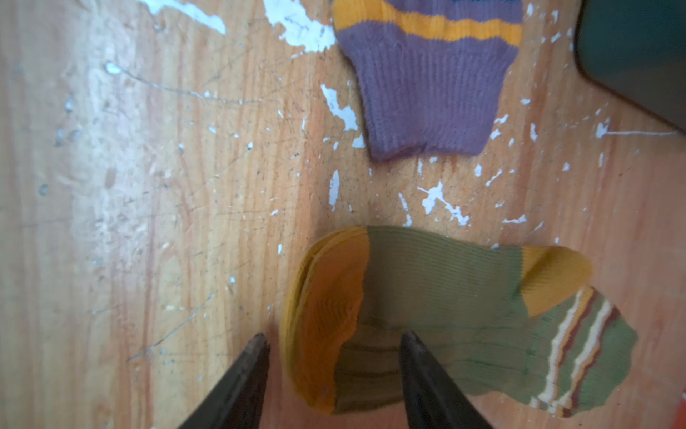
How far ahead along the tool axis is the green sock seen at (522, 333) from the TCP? 49 millimetres
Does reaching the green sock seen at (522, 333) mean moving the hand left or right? right
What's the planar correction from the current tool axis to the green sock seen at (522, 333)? right by 132 millimetres, down by 60 millimetres
